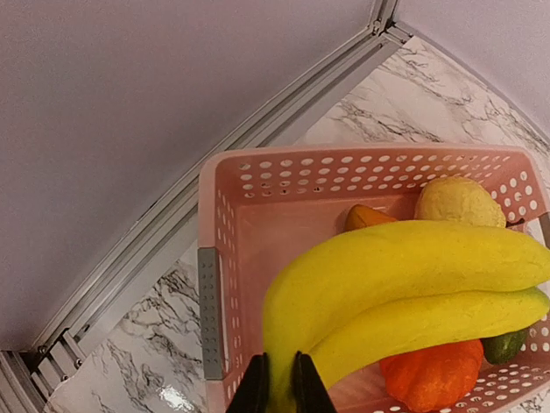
- Estimate the distance from the camera to the spot at pixel (236, 352). Give it in cm. No need to be exact.
- 20 cm
- From the camera, how far is the spot at pixel (402, 312) (cm)? No need to be exact.
- 11 cm
- Determine the distance from the spot at pixel (236, 352) to the spot at pixel (497, 398). Give it in cm. No need to be exact.
- 21 cm
- Checking: how far is the spot at pixel (179, 154) from my camera right now (cm)? No need to be exact.
- 29 cm
